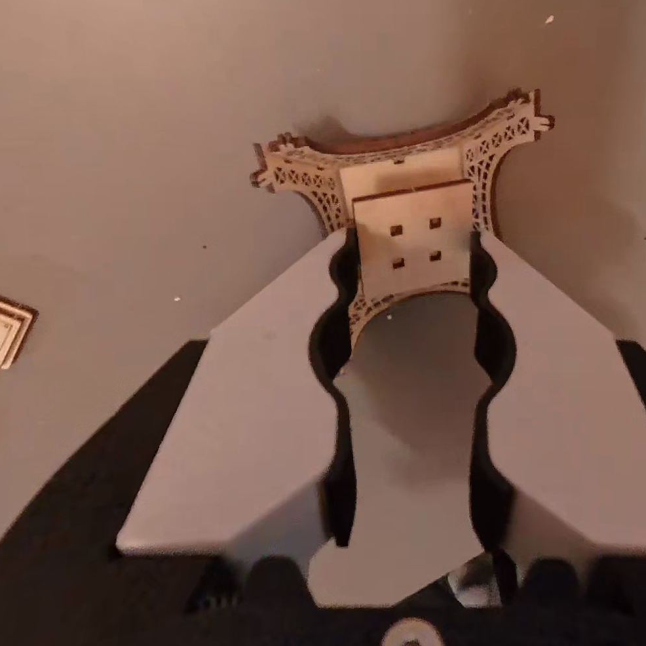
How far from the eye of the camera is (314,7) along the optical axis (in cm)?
13.2

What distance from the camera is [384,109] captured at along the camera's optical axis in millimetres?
146

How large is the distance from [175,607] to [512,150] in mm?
141

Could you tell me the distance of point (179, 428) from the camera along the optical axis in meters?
0.084

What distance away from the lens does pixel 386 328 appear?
18.9cm

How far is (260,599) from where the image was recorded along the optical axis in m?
0.061

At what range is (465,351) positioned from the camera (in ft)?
0.639

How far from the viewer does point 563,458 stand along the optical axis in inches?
2.75

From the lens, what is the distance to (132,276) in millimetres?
179

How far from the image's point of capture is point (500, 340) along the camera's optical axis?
0.096 meters

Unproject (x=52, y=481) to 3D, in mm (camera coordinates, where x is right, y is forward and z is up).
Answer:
(-35, 80, -21)

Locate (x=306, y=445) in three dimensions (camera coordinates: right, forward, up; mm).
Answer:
(-1, 78, -17)

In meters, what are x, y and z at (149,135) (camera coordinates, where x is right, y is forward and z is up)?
(-0.045, 0.153, 0.052)
